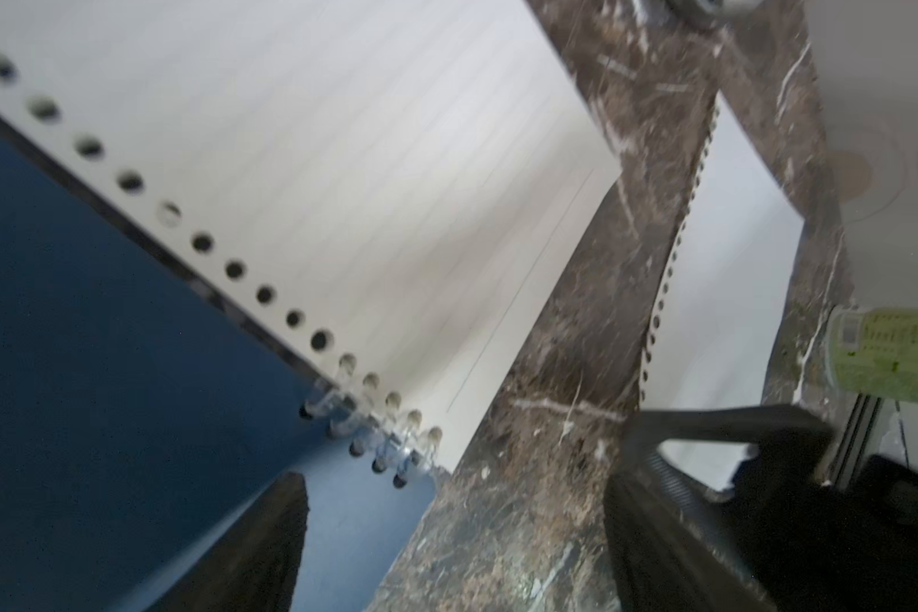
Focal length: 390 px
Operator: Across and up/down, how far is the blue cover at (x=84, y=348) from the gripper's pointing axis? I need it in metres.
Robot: You'd move 0.085 metres left and 0.033 metres up.
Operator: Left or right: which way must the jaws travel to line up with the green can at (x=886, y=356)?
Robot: From what I can see, right.
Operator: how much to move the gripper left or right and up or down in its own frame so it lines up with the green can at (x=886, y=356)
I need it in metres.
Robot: It's 0.348 metres right and 0.108 metres down in the gripper's frame.
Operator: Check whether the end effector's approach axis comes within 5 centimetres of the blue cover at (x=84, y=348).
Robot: No
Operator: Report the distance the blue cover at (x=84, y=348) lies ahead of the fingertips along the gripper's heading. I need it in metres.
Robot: Close to 0.010 metres.
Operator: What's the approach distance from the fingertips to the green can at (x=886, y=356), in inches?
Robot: 7.3 inches more.
